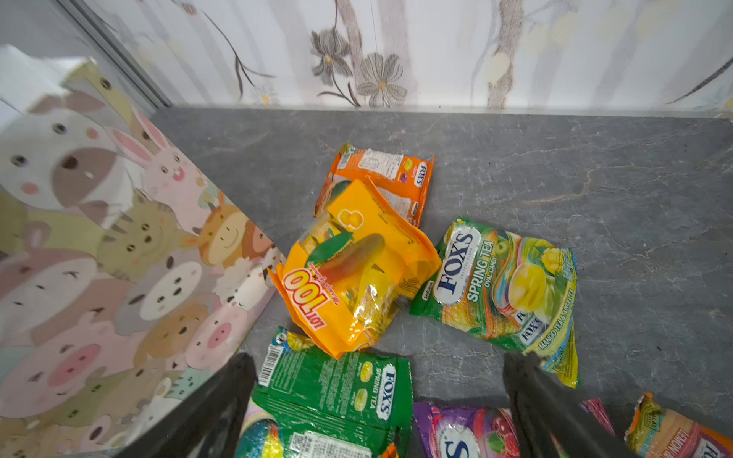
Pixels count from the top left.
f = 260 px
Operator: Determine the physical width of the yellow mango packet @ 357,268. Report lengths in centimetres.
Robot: about 15.1 cm
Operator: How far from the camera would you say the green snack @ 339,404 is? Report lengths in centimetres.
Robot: about 25.0 cm
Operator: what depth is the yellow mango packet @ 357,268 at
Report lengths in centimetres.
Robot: about 27.1 cm
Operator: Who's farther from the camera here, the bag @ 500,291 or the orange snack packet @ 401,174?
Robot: the orange snack packet
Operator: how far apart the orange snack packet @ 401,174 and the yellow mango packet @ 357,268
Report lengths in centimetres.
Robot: about 17.0 cm
